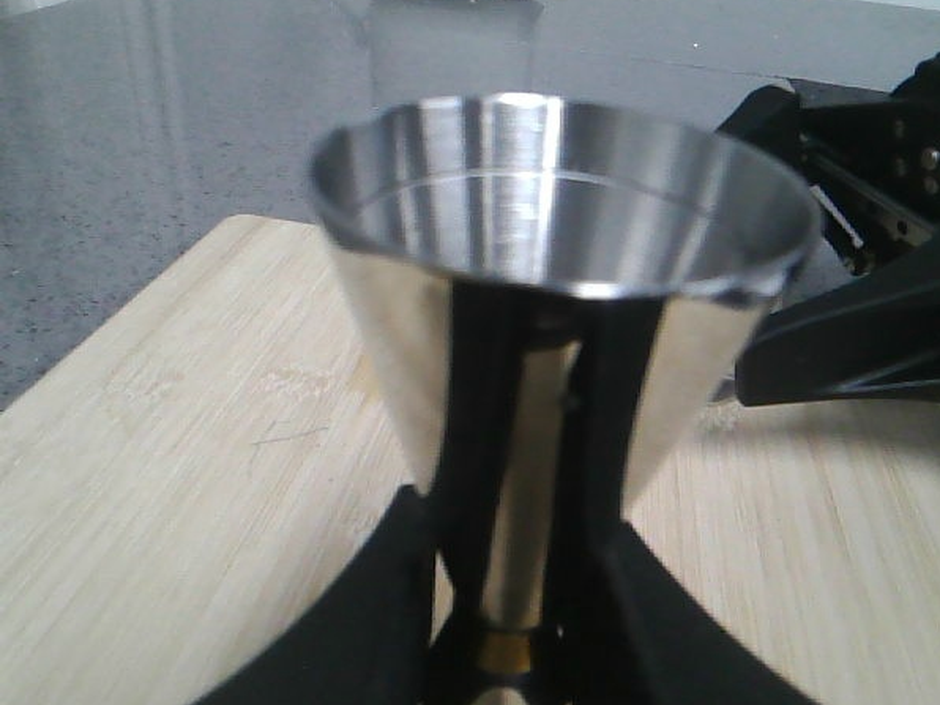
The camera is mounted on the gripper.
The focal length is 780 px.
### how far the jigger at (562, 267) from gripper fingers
I estimate 4.9 cm.

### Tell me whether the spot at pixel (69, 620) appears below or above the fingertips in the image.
The spot at pixel (69, 620) appears below the fingertips in the image.

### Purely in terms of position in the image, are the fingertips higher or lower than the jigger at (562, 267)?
In the image, the fingertips appear lower than the jigger at (562, 267).

